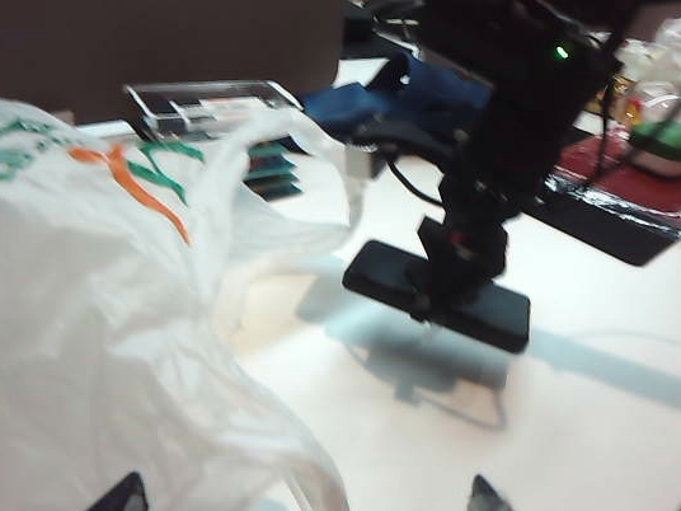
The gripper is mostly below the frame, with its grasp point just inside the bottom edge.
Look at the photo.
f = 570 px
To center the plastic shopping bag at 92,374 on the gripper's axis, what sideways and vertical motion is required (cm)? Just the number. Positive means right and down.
[-10.4, 7.7]
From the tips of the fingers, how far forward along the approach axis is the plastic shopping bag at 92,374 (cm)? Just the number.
12.3
